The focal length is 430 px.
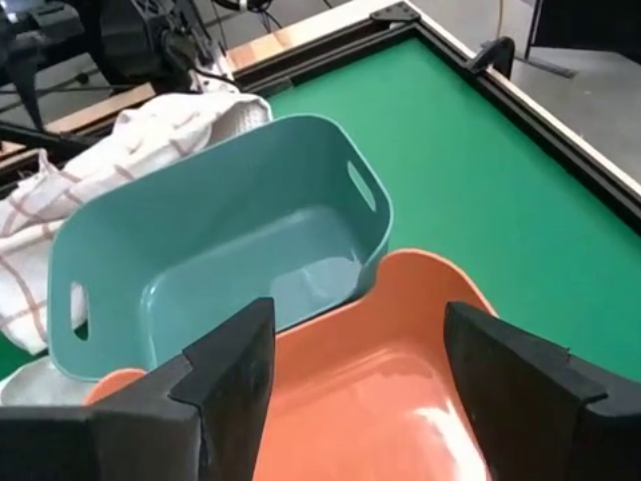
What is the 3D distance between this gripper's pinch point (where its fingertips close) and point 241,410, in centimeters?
4.2

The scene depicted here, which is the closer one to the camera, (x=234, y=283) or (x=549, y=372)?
(x=549, y=372)

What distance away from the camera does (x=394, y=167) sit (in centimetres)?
52.0

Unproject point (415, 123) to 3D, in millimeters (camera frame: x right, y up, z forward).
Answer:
(123, 150, 557)

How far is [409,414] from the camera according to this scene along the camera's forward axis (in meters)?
0.35

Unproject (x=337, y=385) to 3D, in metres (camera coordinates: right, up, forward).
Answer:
(0.015, -0.127, 0.377)

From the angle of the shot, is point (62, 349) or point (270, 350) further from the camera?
point (62, 349)

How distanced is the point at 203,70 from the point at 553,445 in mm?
729

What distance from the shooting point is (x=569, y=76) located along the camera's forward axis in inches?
73.64

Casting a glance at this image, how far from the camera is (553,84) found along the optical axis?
186.0 centimetres

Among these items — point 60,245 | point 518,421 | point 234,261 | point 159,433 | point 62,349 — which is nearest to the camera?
point 159,433

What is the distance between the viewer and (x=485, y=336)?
8.3 centimetres

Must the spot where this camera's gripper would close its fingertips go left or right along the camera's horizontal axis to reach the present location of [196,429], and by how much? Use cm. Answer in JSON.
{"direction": "left", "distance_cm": 2.7}

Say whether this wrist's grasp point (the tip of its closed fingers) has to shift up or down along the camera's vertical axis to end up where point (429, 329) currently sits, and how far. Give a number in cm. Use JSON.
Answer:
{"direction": "down", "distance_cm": 5.3}

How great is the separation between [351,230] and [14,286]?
346mm

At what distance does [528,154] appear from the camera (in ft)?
1.61

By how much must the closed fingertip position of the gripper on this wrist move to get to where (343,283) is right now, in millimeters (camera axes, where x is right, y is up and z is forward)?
(13, -25, 332)

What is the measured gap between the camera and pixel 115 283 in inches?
17.32

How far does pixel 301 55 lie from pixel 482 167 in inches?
14.22

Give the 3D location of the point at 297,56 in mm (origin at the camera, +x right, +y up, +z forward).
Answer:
(-37, 292, 689)

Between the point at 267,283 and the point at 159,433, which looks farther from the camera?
the point at 267,283

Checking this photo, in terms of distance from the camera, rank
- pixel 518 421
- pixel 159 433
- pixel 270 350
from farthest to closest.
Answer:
pixel 270 350 → pixel 518 421 → pixel 159 433

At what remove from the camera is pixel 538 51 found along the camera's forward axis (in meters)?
2.01

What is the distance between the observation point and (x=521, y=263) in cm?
41.1

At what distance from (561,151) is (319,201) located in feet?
0.88

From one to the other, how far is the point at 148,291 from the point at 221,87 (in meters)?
0.34

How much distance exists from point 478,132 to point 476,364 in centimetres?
49.2
